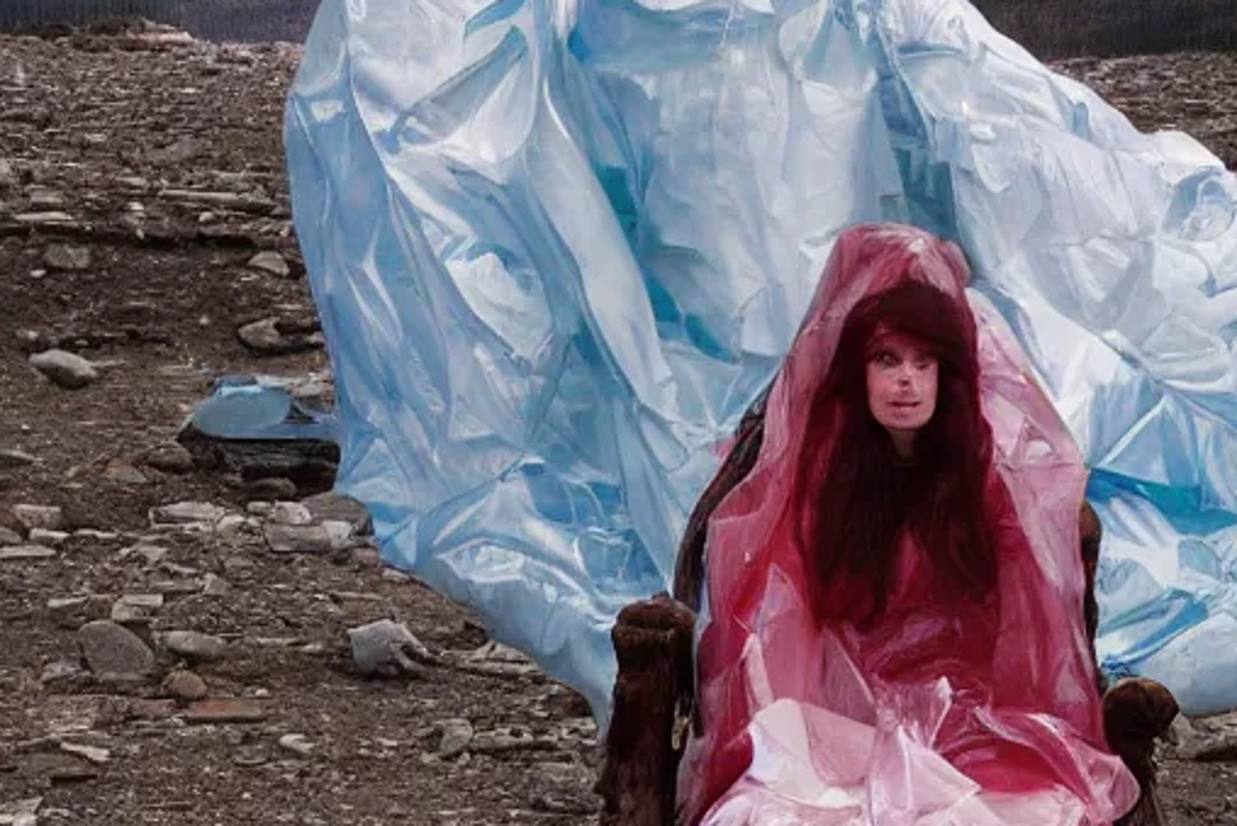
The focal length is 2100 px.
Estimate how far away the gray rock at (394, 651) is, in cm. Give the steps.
Endpoints: (348, 650), (428, 650)
Actual size ≈ 16.7 cm
Size in the image = 428 - 348 = 80 px
Distance from the camera = focal length * actual size / size in the image = 2100 * 16.7 / 80 = 438.4 cm
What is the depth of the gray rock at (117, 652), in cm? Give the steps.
Endpoints: (79, 651), (154, 652)
Actual size ≈ 15.3 cm
Size in the image = sqrt((154 - 79)^2 + (652 - 651)^2) = 75 px
Distance from the camera = focal length * actual size / size in the image = 2100 * 15.3 / 75 = 428.4 cm
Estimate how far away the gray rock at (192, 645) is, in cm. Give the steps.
Endpoints: (160, 636), (222, 655)
Actual size ≈ 13.6 cm
Size in the image = sqrt((222 - 160)^2 + (655 - 636)^2) = 65 px
Distance from the camera = focal length * actual size / size in the image = 2100 * 13.6 / 65 = 439.4 cm
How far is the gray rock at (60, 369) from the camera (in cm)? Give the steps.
Endpoints: (31, 355), (97, 381)
Actual size ≈ 20.3 cm
Size in the image = sqrt((97 - 31)^2 + (381 - 355)^2) = 71 px
Distance from the camera = focal length * actual size / size in the image = 2100 * 20.3 / 71 = 600.4 cm
